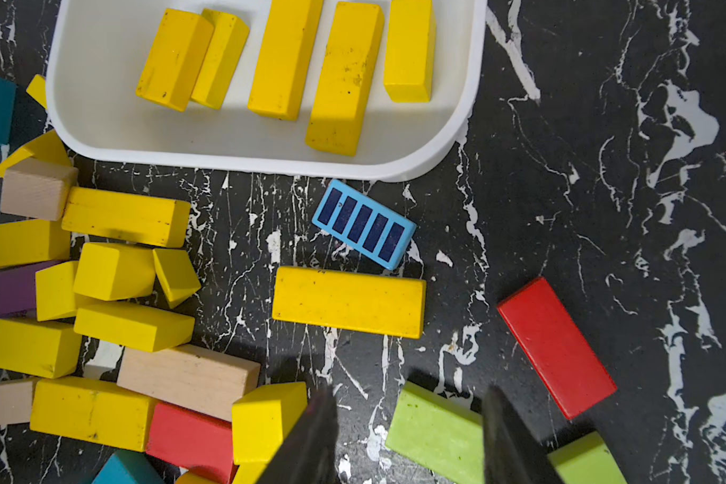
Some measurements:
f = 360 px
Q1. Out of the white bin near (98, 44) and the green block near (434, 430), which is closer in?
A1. the green block

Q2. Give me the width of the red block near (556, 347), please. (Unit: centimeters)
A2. roughly 2.9 cm

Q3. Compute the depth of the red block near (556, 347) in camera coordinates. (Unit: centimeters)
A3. roughly 18.3 cm

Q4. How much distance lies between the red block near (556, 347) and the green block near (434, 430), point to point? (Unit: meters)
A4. roughly 0.076 m

